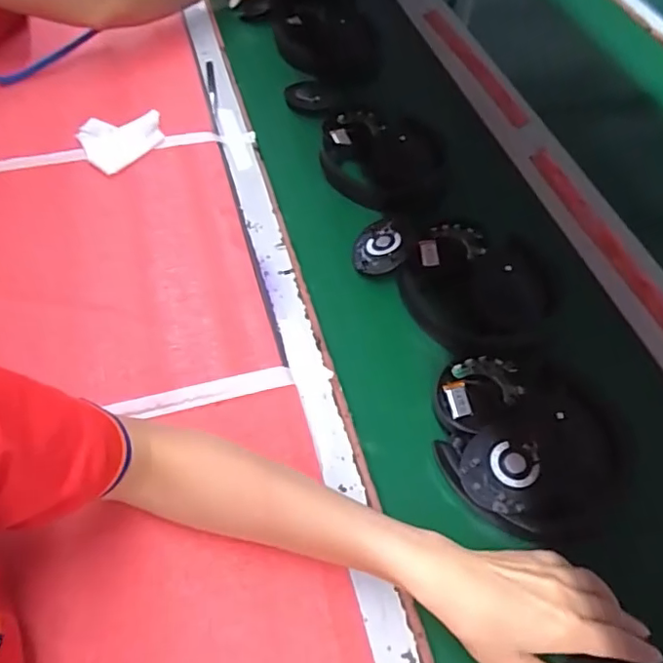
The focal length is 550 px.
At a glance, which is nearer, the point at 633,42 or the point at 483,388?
the point at 483,388

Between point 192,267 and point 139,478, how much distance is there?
0.24m

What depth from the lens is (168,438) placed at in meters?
0.39

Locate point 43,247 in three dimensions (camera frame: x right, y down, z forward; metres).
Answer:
(-0.286, -0.084, 0.544)

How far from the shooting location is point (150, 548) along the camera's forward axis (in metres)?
0.41

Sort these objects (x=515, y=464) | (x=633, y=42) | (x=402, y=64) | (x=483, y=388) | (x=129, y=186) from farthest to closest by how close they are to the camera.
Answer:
1. (x=633, y=42)
2. (x=402, y=64)
3. (x=129, y=186)
4. (x=483, y=388)
5. (x=515, y=464)

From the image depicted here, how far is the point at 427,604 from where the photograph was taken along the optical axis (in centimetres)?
32.9

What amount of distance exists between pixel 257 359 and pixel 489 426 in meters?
0.21

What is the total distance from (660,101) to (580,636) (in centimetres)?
172.3

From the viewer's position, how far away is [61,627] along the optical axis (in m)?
0.37

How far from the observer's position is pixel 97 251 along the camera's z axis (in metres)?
0.55

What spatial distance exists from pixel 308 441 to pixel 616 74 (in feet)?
5.47

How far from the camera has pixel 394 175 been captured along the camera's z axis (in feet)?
2.13

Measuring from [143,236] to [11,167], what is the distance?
19.4 centimetres

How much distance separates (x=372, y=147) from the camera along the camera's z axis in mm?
659

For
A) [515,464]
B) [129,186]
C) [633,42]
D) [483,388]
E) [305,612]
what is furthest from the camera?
[633,42]

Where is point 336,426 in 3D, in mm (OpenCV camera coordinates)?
(5, 82, 476)

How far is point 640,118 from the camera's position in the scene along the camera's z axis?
1703 mm

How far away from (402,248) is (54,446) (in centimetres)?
37.6

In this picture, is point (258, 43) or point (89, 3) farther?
point (258, 43)

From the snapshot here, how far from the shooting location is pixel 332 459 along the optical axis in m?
0.46

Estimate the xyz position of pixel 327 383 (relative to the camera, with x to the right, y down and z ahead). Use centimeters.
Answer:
(-0.4, 4.7, 49.8)
